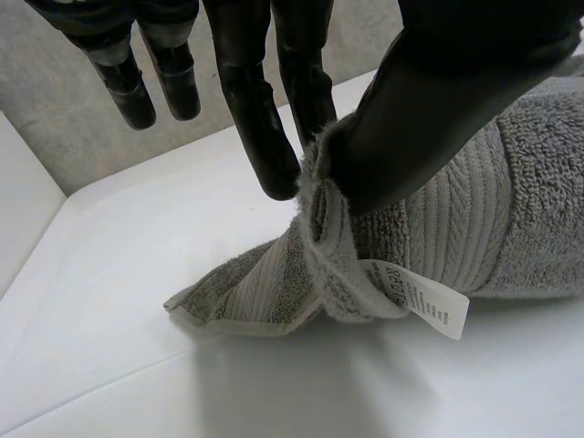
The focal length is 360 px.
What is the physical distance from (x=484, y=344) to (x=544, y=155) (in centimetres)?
10.0

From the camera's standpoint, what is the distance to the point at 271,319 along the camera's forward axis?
21.5 cm

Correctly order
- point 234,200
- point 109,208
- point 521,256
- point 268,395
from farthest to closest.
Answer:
point 109,208 → point 234,200 → point 268,395 → point 521,256

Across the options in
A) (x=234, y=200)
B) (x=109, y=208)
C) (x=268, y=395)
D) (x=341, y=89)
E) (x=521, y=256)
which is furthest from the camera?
(x=341, y=89)

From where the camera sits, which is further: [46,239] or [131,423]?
[46,239]

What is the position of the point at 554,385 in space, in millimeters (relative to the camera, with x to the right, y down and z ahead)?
(119, 74, 161)

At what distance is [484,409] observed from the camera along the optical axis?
16.1 cm

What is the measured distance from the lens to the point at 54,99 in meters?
0.63

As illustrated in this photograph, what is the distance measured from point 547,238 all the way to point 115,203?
0.56 m

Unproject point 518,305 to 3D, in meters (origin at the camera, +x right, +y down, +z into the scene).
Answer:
(0.127, 0.047, 0.200)

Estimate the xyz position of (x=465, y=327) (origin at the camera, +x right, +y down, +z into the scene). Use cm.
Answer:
(9.6, 5.9, 19.8)

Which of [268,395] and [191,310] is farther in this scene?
[191,310]

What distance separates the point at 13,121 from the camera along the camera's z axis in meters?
0.62

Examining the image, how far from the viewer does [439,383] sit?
0.580ft

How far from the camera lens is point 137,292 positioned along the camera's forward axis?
0.33m

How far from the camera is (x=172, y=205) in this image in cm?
46.7

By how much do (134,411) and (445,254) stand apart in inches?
7.98

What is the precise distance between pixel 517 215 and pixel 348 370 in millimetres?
117

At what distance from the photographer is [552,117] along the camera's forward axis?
0.15m

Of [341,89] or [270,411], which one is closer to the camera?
[270,411]

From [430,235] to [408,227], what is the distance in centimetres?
1.1

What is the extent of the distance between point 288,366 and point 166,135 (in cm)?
60.7

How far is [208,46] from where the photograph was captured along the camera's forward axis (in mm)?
651
